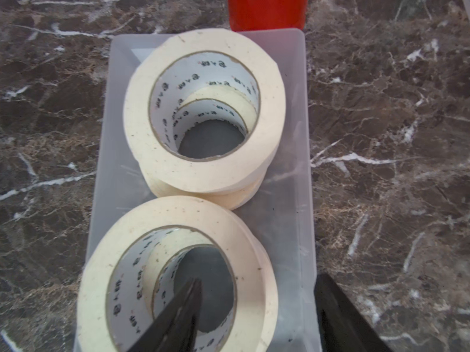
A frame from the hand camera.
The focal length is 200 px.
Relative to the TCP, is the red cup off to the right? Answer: yes
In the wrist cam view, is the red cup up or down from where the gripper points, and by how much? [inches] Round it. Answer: up by 5 inches
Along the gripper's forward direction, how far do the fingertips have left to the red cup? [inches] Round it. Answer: approx. 7 inches
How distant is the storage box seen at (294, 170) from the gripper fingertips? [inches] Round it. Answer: approx. 5 inches
